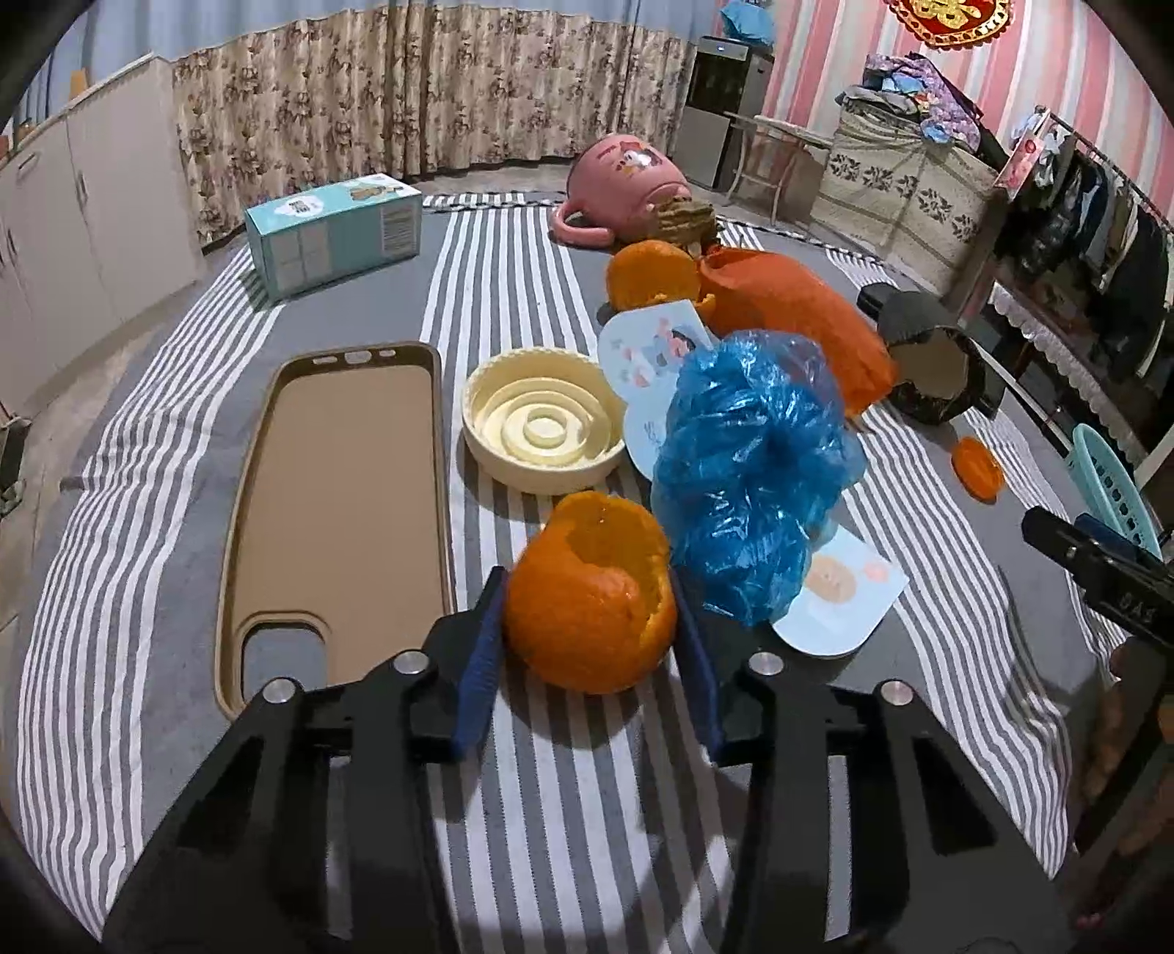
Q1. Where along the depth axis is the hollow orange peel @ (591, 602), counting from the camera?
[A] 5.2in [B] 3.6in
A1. [B]

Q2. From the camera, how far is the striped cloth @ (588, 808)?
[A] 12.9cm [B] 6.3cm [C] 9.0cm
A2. [C]

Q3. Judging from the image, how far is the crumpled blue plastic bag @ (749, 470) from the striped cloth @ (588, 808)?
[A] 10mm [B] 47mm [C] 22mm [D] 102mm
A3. [D]

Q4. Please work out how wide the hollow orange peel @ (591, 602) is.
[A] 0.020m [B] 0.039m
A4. [B]

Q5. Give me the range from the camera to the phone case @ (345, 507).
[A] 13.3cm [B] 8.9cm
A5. [A]

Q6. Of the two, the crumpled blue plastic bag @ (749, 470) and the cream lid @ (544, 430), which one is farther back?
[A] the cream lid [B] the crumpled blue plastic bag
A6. [A]

